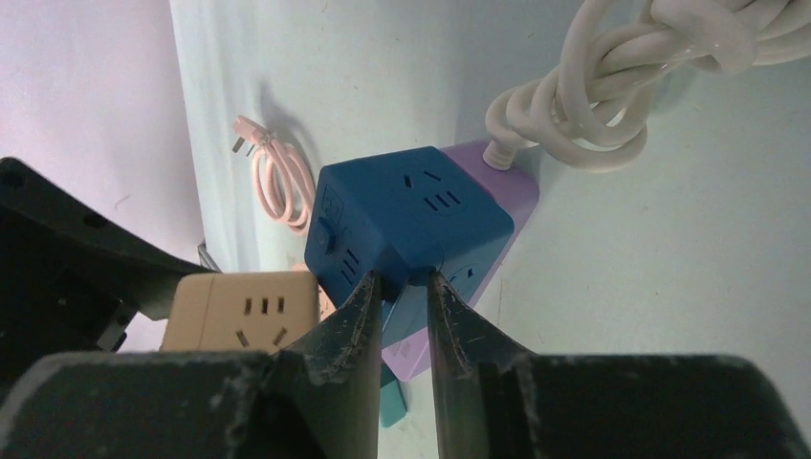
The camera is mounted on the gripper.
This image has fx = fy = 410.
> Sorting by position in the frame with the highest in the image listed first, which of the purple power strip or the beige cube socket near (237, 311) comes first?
the purple power strip
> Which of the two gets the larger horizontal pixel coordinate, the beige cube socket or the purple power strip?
the purple power strip
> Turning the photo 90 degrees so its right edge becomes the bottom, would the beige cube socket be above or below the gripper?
above
